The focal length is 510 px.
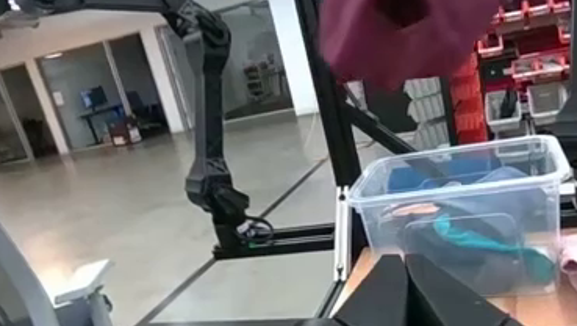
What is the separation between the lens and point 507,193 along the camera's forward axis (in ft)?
1.720

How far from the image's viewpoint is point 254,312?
2.439 metres

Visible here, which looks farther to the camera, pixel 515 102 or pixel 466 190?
pixel 515 102

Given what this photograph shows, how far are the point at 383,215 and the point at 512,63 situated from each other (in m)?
1.919

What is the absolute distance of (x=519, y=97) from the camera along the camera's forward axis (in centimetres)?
220.7

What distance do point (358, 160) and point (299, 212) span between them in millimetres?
2956

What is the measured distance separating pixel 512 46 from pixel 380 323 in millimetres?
2366

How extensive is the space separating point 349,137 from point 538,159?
10.85 inches

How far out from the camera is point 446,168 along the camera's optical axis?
695 mm

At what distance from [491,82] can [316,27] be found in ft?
6.134

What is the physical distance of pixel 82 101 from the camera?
5.778 metres

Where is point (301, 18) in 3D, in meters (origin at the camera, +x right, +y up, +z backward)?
(0.021, 0.210, -0.749)

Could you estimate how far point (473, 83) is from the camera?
2642 millimetres

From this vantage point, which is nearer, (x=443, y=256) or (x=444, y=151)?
(x=443, y=256)

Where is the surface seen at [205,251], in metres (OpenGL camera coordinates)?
(-0.540, -0.590, -3.425)

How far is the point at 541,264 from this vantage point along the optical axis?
1.773 ft

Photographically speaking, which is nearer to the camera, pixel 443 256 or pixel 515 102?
pixel 443 256

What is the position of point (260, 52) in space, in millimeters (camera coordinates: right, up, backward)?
(-288, 1200, -5668)

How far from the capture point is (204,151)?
873 mm

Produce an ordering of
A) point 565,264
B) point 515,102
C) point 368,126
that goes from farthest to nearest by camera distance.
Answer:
point 515,102
point 368,126
point 565,264

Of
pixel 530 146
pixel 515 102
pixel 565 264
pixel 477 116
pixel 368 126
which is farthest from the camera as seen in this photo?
pixel 477 116

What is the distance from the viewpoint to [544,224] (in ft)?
1.713

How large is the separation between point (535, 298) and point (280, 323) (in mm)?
1839
